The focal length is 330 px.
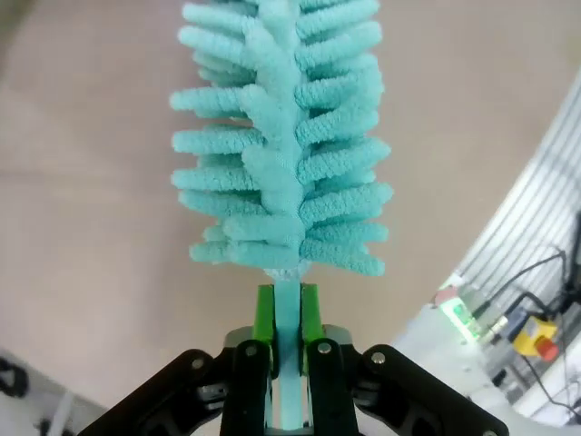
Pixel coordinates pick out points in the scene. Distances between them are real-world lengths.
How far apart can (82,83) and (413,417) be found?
0.828 ft

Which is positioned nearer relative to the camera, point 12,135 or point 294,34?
point 294,34

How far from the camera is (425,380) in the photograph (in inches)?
3.41

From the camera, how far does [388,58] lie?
211 mm

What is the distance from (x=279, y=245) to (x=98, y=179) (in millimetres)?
165

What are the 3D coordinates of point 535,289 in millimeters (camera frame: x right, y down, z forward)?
(515, 131, 525)

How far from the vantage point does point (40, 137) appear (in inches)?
7.30

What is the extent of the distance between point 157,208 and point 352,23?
18.0cm

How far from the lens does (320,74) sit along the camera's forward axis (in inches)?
4.17

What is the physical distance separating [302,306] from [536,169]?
550 millimetres

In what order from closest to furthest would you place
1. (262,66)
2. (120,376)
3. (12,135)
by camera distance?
(262,66) < (12,135) < (120,376)

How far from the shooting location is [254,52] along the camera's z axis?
9.3 cm

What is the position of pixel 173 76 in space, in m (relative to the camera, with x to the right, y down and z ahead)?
(-0.071, -0.097, 0.192)

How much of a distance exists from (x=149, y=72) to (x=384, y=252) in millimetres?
233

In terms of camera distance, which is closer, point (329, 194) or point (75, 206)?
point (329, 194)

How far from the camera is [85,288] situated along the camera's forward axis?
23.7 centimetres

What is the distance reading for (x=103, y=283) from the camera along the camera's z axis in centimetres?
23.9

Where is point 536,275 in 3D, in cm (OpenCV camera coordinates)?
(50.8, 10.1, 51.6)

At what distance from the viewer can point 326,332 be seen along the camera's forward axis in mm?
114

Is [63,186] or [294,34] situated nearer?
[294,34]

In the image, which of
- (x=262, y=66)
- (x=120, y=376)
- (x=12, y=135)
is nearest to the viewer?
(x=262, y=66)

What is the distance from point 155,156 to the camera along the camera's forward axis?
0.689ft

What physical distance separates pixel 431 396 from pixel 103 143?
23.1 centimetres
